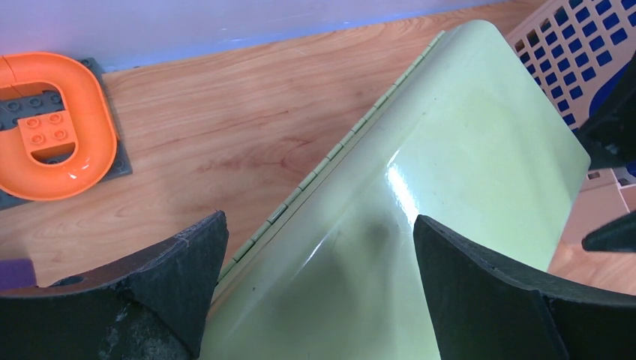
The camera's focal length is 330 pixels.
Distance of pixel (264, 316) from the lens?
Roughly 130 millimetres
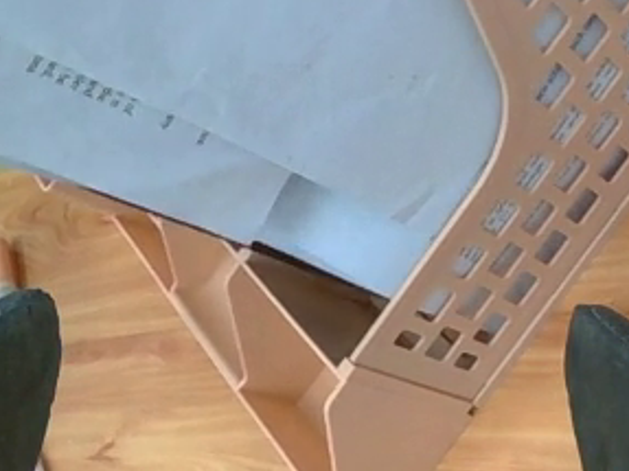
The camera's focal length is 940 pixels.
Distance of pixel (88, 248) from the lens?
Roughly 637 millimetres
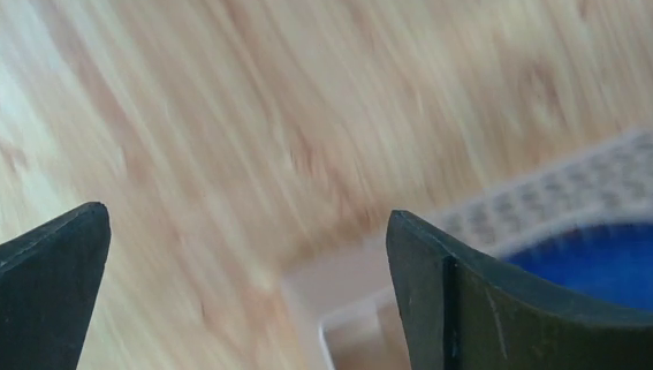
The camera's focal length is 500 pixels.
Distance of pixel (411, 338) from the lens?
Roughly 128 millimetres
